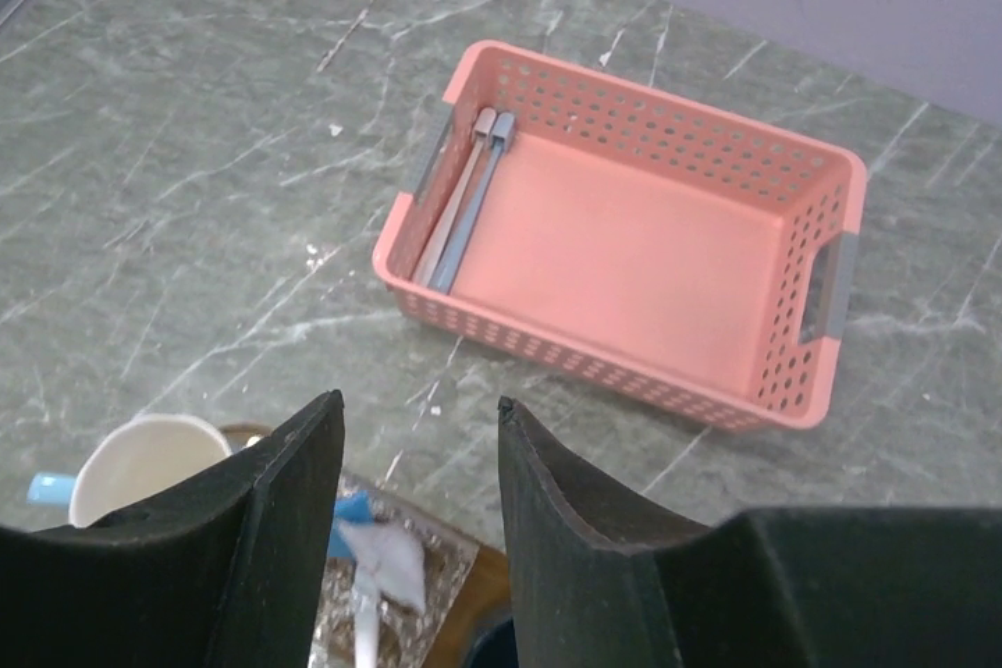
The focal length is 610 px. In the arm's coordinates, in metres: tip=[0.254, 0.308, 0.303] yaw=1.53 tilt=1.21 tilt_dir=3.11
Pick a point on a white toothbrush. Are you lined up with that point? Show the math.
White toothbrush: at (484, 121)
Going straight down, the gripper lands at: (446, 498)
Offset right in the picture: about 0.032 m
Offset up in the picture: about 0.297 m
Picture right, in the arm's axes = (cos(yaw), sin(yaw)) = (cos(1.53), sin(1.53)) = (0.041, 0.999)
Picture up, in the arm's axes = (-sin(yaw), cos(yaw)) = (-0.999, 0.041)
Move = offset right * picture right + offset up * picture up = 0.032 * (0.041, 0.999) + 0.297 * (-0.999, 0.041) = (-0.295, 0.044) m
Goal = tip + move = (0.254, 0.308) + (-0.295, 0.044) = (-0.041, 0.352) m
Distance to move = sqrt((-0.295)^2 + 0.044^2) = 0.298 m
Lined up (within 0.02 m)? 0.298 >= 0.02, so no
